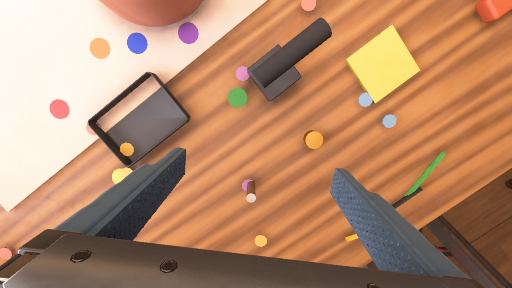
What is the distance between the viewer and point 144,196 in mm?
127

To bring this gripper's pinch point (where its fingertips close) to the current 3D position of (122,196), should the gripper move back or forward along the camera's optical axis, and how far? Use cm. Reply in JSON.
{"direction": "back", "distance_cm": 9.2}

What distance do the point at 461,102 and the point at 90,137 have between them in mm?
858

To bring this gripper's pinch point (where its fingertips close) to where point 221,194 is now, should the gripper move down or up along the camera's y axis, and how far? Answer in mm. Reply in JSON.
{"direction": "down", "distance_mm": 99}

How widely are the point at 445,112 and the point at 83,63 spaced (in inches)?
32.42

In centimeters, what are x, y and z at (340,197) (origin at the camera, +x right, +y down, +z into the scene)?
(6.6, 4.2, 18.5)

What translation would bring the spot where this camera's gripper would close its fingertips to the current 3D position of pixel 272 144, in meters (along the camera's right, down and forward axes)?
(0.036, -0.022, 0.350)

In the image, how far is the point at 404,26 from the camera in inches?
20.45

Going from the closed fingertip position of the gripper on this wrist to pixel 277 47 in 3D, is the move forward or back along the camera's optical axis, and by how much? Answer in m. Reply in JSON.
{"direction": "forward", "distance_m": 0.257}

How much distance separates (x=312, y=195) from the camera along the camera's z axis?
1.904ft

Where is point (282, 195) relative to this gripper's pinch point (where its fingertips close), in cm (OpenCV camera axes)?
(6.2, 10.2, 37.2)

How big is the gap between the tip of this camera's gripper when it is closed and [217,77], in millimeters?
376

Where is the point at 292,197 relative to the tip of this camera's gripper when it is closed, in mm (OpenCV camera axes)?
(86, 108, 373)

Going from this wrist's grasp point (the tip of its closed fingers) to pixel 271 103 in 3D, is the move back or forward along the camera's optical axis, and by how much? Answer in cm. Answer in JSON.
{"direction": "forward", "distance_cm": 33.4}

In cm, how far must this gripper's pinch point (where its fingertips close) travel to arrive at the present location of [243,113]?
35.1

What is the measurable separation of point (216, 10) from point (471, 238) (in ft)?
6.15

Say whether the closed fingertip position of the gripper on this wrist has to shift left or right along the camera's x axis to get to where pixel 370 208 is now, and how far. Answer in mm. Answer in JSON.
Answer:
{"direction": "right", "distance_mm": 65}

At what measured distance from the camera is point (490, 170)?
57.9 centimetres

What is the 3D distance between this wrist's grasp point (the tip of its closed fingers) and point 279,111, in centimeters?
35.6

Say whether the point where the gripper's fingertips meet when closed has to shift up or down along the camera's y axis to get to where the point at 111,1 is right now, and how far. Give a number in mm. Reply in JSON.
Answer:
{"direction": "up", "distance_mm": 259}
